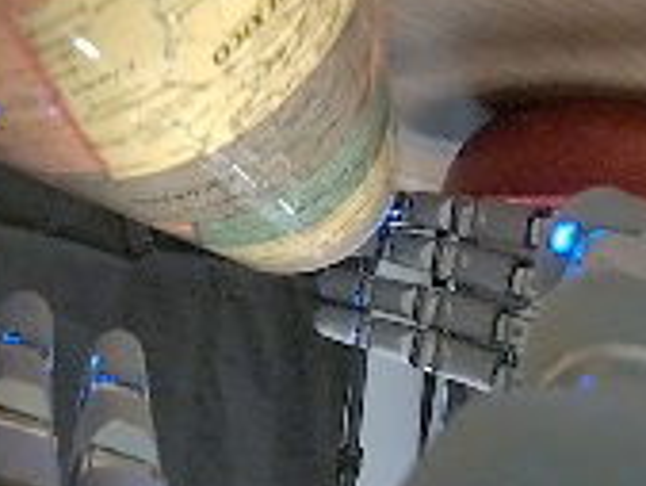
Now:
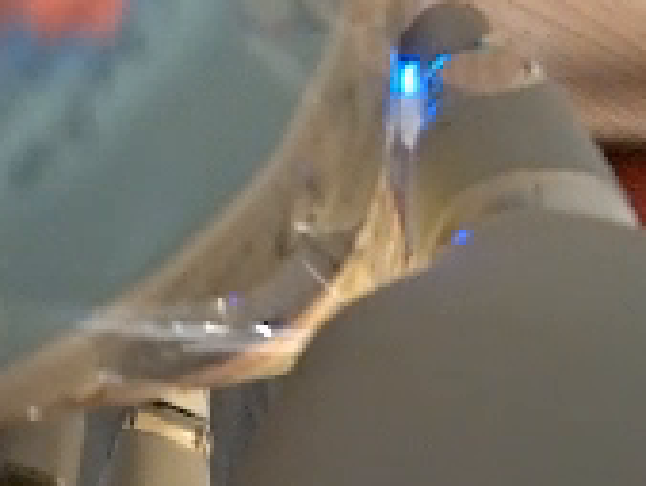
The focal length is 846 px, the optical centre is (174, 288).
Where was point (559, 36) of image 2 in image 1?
out of view
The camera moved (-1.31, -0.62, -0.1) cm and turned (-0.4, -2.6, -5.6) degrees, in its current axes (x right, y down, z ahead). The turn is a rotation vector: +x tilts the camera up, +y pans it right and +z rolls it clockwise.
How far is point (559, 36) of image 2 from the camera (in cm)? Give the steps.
Match in image 1: out of view, so can't triangulate
Depth ~ 31.7 cm
